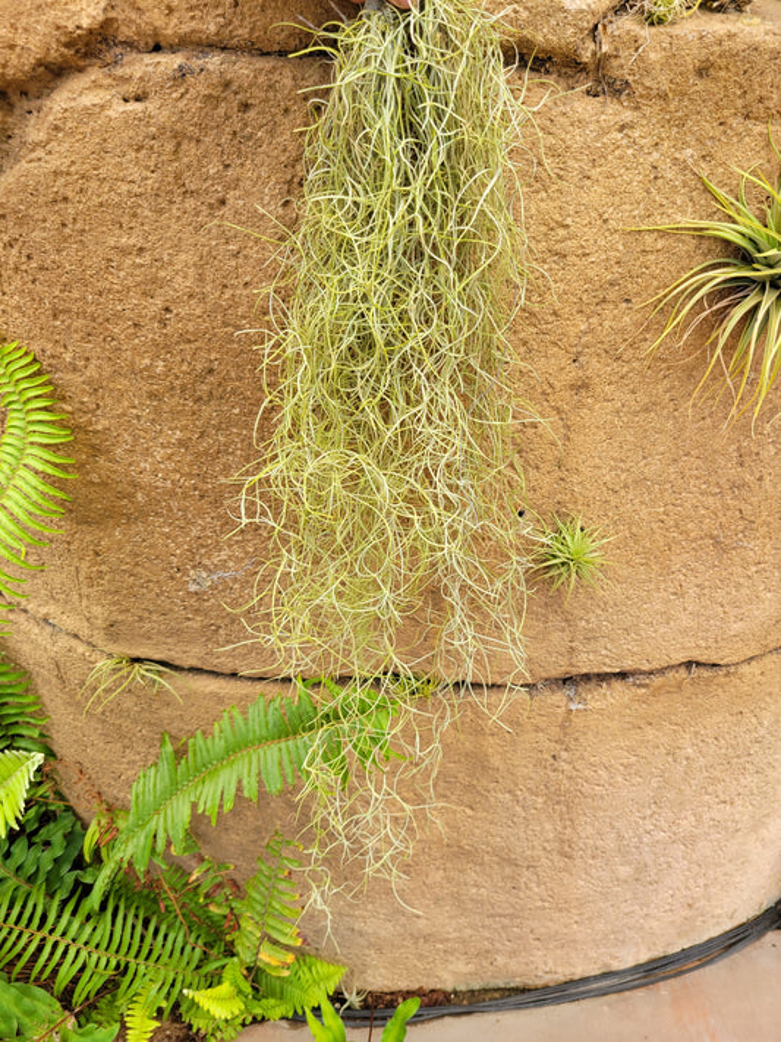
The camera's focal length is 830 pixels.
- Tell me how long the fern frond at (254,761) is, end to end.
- ~13.7 inches.
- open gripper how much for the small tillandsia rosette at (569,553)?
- ~2.9 inches.
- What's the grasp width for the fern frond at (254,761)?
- ~3.6 inches.
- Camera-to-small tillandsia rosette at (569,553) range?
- ~31.4 inches.
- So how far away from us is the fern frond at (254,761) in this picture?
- ~31.6 inches.
